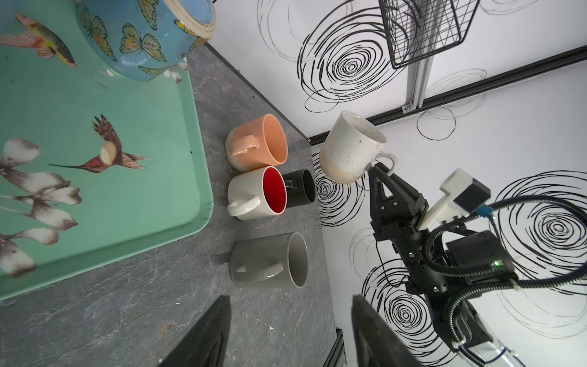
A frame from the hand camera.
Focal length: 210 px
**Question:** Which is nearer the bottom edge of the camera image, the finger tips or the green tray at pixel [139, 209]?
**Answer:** the finger tips

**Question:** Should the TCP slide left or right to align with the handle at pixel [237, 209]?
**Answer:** left

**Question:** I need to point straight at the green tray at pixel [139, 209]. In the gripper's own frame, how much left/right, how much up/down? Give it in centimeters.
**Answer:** left 17.1 centimeters, then down 3.9 centimeters

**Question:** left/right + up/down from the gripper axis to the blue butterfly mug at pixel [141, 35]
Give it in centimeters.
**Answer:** left 14.7 centimeters, then up 12.3 centimeters

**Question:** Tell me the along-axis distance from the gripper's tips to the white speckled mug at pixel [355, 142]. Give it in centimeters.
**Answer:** about 24.9 centimeters

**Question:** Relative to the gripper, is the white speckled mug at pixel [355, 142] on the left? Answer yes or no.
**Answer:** no

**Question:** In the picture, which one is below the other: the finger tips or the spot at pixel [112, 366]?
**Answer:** the spot at pixel [112, 366]

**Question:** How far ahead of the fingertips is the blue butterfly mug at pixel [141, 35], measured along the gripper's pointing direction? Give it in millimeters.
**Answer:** about 188 millimeters

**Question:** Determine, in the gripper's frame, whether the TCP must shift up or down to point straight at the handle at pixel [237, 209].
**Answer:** down

